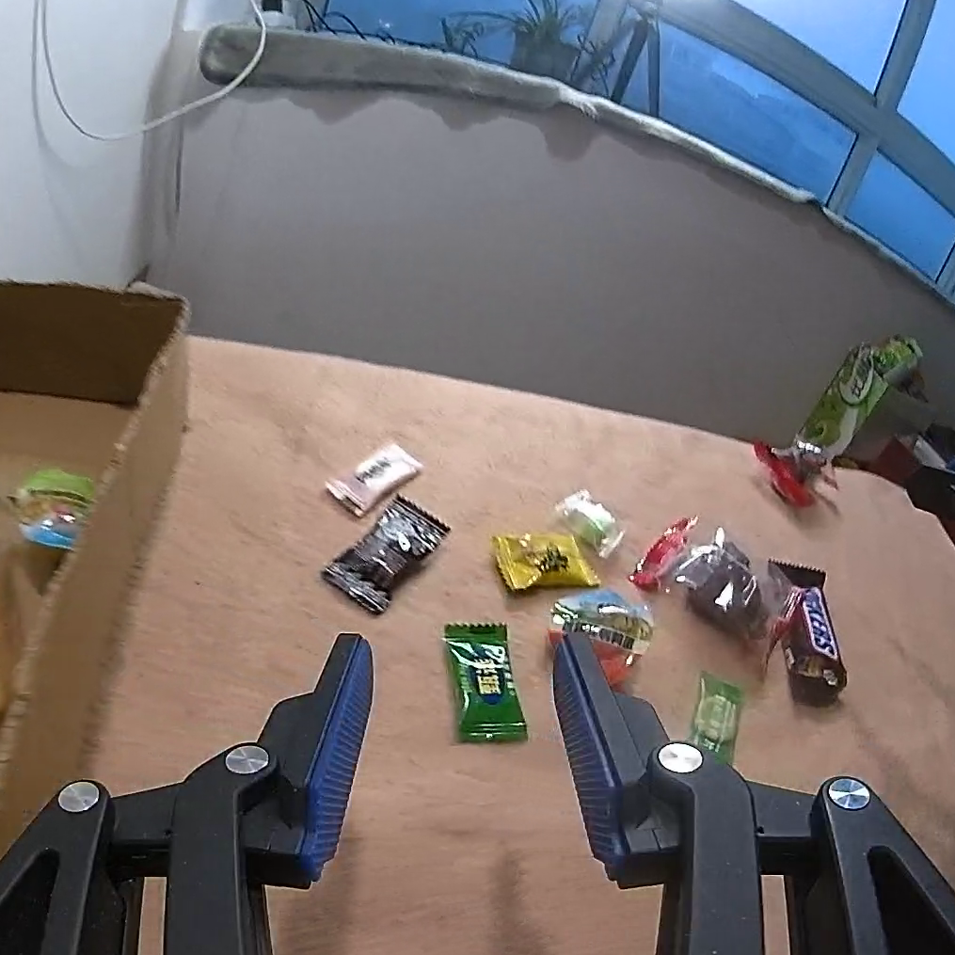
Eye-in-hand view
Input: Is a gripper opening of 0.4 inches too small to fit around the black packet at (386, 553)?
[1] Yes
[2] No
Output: [1]
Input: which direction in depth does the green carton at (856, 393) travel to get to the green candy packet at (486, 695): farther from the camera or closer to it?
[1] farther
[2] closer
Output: [2]
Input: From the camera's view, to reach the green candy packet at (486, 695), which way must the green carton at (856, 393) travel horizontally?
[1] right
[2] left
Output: [2]
